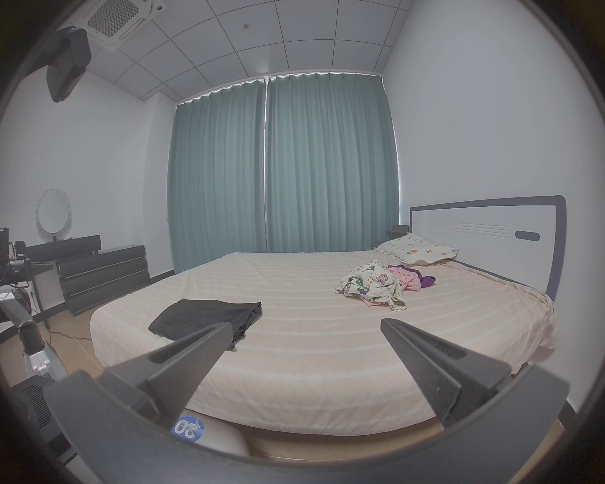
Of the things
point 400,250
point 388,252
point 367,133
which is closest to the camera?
point 400,250

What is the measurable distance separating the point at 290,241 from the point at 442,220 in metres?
1.613

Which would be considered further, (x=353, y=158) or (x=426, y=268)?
(x=353, y=158)

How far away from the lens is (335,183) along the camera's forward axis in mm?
1886

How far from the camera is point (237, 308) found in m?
0.534

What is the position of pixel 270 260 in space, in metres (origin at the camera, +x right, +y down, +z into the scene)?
(-0.277, 0.156, 1.415)

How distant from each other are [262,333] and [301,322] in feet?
0.421

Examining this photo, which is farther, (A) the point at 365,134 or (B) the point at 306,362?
(A) the point at 365,134

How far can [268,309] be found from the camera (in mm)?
580

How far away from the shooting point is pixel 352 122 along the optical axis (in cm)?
174.4

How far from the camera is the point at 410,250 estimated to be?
107.0 centimetres

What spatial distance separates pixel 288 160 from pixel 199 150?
136.4 centimetres

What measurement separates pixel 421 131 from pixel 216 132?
8.291 feet

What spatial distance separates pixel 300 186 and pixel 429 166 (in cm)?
140.4

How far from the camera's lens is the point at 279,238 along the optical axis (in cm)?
202.8

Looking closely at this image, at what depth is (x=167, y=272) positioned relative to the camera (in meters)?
2.062

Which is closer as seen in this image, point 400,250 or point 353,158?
point 400,250

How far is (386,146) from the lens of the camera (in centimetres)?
175.7

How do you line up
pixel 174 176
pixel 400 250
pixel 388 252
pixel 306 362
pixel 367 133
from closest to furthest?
1. pixel 306 362
2. pixel 400 250
3. pixel 388 252
4. pixel 367 133
5. pixel 174 176

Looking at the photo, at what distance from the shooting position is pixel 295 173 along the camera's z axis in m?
1.901

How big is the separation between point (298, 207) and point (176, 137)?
233.5cm

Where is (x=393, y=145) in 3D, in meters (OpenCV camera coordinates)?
(1.167, -1.246, 1.744)

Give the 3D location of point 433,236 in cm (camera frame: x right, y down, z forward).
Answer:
(116.2, -4.9, 121.0)
